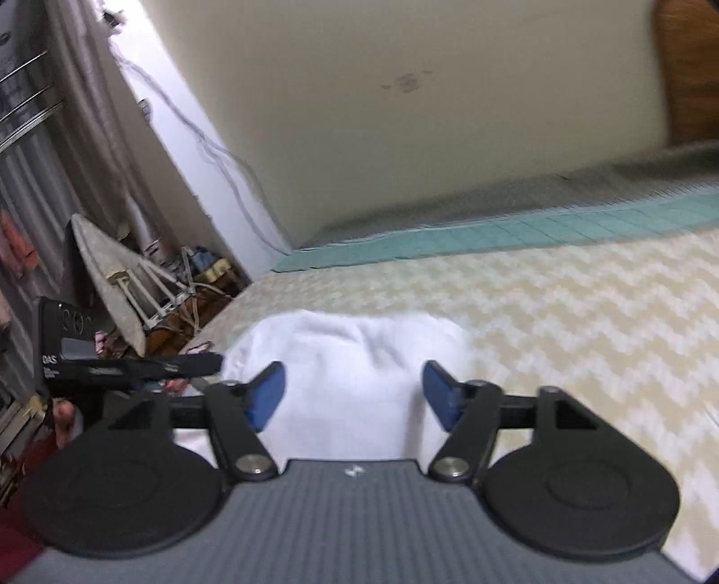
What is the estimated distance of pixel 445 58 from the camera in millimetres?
301

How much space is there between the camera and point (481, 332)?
0.949 feet

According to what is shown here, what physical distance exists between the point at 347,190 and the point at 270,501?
1.854ft

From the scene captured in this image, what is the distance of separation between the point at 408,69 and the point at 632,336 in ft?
1.249

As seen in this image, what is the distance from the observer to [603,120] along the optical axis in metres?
0.238

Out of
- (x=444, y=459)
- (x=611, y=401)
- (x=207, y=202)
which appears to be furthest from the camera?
(x=207, y=202)

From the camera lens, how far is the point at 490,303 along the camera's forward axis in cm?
31.1

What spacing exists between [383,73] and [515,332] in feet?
1.178

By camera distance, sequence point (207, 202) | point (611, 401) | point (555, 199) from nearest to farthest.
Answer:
point (611, 401), point (555, 199), point (207, 202)

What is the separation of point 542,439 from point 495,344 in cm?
21.7

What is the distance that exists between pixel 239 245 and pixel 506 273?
0.702 metres

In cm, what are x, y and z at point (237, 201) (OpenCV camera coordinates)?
(-33.5, -27.8, 79.6)

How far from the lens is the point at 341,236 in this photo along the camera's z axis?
661mm

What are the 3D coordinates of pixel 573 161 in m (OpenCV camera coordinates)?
(0.231, -0.163, 0.292)

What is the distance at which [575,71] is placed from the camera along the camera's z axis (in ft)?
0.728

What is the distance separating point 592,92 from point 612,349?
0.841 feet

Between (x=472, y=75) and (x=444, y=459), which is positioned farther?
(x=472, y=75)

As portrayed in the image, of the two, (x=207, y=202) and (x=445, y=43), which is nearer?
(x=445, y=43)

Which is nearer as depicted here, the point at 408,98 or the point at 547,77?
the point at 547,77

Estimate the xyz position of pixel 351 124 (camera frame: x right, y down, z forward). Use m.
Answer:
(-0.022, -0.280, 0.454)

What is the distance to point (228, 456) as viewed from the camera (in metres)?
0.061

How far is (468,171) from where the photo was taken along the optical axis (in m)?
0.392

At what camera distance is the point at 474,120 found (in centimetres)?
33.8
